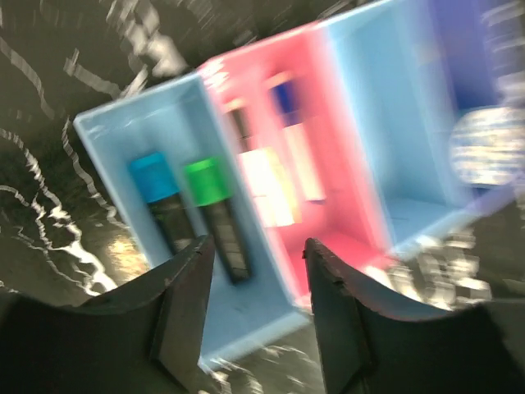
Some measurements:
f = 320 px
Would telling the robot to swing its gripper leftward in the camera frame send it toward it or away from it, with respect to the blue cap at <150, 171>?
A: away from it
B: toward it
B: toward it
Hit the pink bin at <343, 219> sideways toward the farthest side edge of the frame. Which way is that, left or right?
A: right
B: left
B: left
